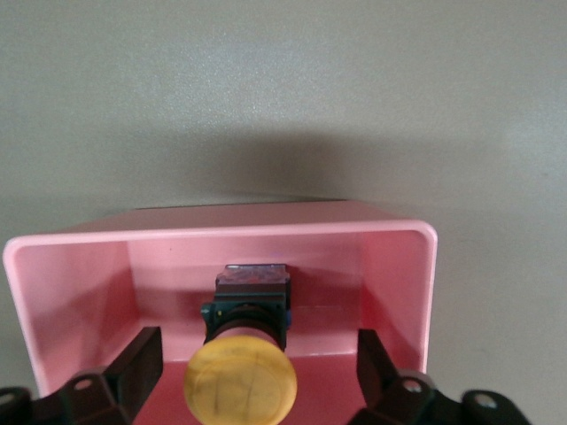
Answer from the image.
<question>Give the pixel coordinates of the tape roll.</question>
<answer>no tape roll in this image</answer>
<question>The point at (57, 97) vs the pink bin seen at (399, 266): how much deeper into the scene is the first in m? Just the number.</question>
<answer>0.025</answer>
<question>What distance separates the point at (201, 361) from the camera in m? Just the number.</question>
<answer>0.111</answer>
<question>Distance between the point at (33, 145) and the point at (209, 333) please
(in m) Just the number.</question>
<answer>0.131</answer>
